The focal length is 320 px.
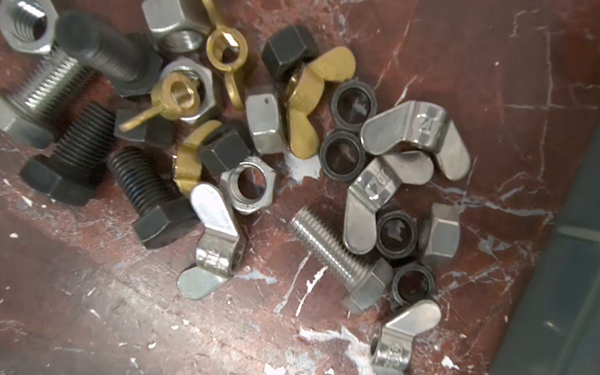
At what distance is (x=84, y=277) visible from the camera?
17.2 centimetres

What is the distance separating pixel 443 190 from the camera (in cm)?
15.1

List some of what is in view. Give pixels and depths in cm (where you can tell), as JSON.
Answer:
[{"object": "organizer box", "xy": [596, 296]}, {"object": "silver wing nut", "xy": [395, 346], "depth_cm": 13.8}]

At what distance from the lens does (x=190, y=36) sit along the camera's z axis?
0.494ft

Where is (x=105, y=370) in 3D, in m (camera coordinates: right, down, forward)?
(-0.096, 0.087, 0.172)

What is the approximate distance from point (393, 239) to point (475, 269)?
0.147 feet

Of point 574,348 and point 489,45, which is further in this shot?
point 489,45

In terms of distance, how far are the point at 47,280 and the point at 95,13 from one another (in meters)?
0.12

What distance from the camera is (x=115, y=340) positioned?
6.73 inches

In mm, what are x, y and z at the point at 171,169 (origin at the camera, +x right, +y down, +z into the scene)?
(-59, -7, 166)

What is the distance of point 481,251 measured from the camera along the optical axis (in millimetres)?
149

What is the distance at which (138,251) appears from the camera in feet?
0.56

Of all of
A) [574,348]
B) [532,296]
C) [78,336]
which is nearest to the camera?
[574,348]

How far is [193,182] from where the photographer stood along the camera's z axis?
6.12 inches

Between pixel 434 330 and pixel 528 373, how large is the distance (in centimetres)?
4.4

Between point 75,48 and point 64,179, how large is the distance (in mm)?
50

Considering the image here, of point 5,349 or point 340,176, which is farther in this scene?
point 5,349

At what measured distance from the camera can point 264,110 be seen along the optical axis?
5.39 inches
